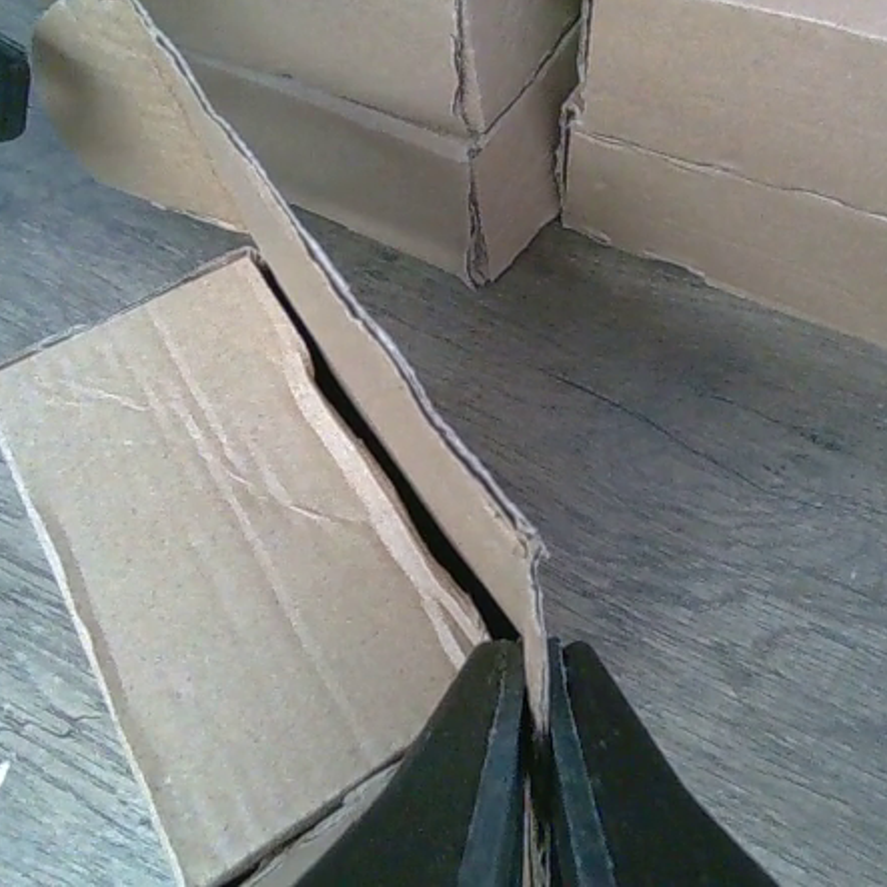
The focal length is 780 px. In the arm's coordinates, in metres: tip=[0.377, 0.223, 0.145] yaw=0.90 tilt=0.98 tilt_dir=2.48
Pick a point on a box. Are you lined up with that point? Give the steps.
Box: at (285, 555)
Where the gripper would land if lowered straight down: (531, 688)
Error right in the image: about -0.044 m
Error up in the image: about 0.028 m
Image right, in the arm's axes = (cos(yaw), sin(yaw)) = (cos(0.90), sin(0.90)) = (0.622, 0.783)
Image up, in the arm's axes = (-sin(yaw), cos(yaw)) = (-0.783, 0.622)
Move = error right * image right + error up * image up = -0.044 * (0.622, 0.783) + 0.028 * (-0.783, 0.622) = (-0.049, -0.017) m
New position = tip + move = (0.377, 0.223) + (-0.049, -0.017) = (0.328, 0.206) m
Distance to move = sqrt((-0.049)^2 + (-0.017)^2) = 0.052 m
Lined up (within 0.02 m)? 0.052 >= 0.02, so no
